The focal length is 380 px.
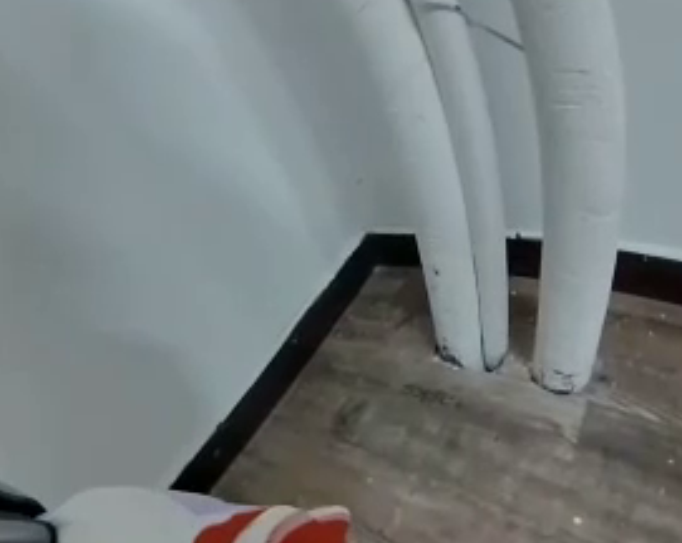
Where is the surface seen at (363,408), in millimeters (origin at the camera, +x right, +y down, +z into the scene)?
(48, 232, 649)

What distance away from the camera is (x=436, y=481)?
511 millimetres

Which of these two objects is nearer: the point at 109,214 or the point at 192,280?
the point at 109,214

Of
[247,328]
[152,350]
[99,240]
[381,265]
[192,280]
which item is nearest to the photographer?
[99,240]

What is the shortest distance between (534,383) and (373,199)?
0.460 meters

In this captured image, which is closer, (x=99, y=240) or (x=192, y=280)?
(x=99, y=240)

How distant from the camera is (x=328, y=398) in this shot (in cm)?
68.5

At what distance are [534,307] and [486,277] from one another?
22.4cm

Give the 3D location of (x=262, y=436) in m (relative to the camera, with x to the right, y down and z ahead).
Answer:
(-0.134, 0.304, 0.654)

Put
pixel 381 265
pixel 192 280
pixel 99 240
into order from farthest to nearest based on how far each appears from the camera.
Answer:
pixel 381 265
pixel 192 280
pixel 99 240

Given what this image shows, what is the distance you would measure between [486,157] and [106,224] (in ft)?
1.510

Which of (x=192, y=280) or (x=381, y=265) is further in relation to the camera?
(x=381, y=265)

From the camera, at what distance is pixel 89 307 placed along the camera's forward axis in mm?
413

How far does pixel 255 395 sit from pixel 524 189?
0.597 m

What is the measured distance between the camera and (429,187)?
1.620ft

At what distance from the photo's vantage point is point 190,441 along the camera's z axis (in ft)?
1.791

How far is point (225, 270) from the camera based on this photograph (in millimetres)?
604

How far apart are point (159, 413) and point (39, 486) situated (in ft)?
0.706

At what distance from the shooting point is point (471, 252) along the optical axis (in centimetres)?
54.7

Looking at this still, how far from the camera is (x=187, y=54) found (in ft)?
1.783

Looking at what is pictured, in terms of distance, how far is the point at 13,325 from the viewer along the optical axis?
33.0 cm

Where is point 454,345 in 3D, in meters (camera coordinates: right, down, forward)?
(0.188, 0.114, 0.642)

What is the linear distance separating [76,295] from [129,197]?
0.152 metres
